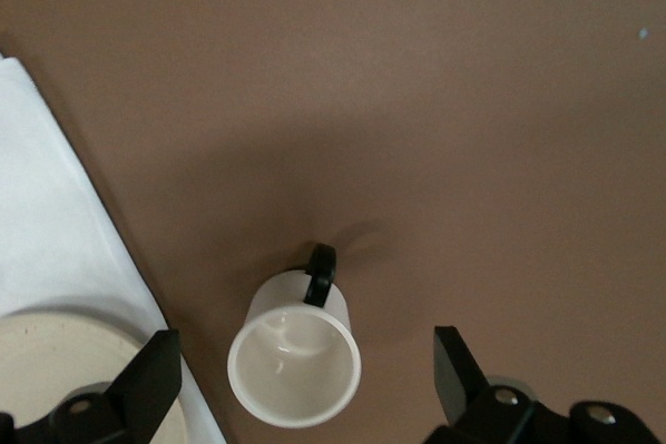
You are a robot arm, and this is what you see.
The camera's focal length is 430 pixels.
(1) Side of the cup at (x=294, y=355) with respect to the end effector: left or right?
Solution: Left
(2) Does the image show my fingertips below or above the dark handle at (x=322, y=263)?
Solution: Below
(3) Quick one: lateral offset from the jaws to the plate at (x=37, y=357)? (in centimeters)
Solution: 25.2 centimeters to the left
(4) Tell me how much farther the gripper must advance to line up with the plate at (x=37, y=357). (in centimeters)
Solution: Approximately 20.4 centimeters
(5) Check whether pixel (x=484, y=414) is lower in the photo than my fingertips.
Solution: Yes
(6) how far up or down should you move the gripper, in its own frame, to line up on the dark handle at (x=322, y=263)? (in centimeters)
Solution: 2.8 centimeters down
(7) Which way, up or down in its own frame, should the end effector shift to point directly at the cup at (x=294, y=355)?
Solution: Down
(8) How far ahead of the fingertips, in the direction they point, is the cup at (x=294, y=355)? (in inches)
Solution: Approximately 8.7 inches
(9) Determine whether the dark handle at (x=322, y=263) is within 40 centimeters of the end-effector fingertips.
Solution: Yes
